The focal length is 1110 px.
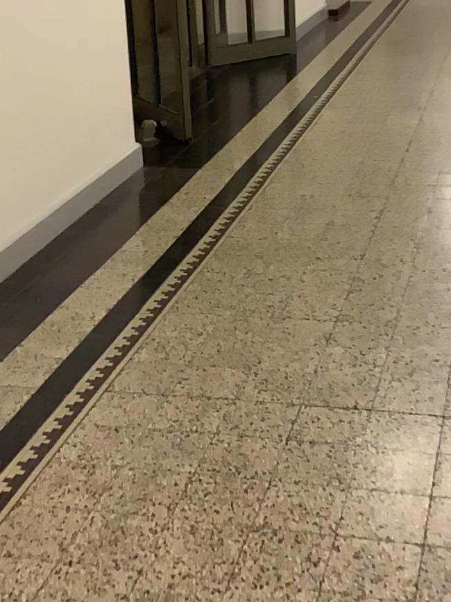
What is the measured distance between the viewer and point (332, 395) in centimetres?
329

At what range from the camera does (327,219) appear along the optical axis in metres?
4.80

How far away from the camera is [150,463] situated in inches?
117

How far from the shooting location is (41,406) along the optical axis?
3329 millimetres

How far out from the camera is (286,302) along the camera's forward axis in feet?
13.1

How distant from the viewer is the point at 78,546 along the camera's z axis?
105 inches

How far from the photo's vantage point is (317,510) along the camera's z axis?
2742 millimetres

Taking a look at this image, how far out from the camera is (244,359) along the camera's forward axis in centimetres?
356

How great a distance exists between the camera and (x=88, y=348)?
12.2 ft
